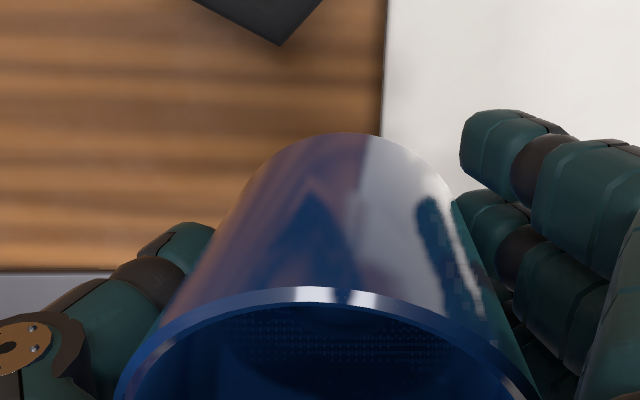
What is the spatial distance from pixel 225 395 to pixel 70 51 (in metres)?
0.163

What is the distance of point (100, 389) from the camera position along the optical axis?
11.5 cm

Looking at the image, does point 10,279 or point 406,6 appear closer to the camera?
point 406,6

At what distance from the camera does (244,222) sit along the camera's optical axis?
0.110 meters

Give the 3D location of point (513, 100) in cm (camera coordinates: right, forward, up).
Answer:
(8.6, 20.7, 4.4)

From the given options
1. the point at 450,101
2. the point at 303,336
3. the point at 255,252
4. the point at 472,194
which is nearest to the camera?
the point at 255,252

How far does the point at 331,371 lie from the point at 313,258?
101 mm

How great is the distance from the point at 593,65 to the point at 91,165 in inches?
9.28

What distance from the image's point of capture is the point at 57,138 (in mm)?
223

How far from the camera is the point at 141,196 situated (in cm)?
23.6

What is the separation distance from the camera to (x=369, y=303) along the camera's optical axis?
0.075 metres

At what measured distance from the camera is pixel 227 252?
0.320ft

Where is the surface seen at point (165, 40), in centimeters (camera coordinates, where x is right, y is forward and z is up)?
(-6.8, 20.3, 7.0)

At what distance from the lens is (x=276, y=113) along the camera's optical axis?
217mm

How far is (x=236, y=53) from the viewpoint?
0.675 ft

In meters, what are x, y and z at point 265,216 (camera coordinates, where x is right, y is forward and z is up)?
(-0.013, 0.107, -0.004)

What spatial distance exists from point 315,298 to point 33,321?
82 mm

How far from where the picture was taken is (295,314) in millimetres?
190

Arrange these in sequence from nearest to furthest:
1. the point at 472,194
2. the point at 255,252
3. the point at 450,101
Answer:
the point at 255,252
the point at 472,194
the point at 450,101

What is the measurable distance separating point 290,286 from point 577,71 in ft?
0.605

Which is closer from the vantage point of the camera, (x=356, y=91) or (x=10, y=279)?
(x=356, y=91)

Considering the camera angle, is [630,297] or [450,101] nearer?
[630,297]

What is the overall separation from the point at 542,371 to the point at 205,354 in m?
0.095
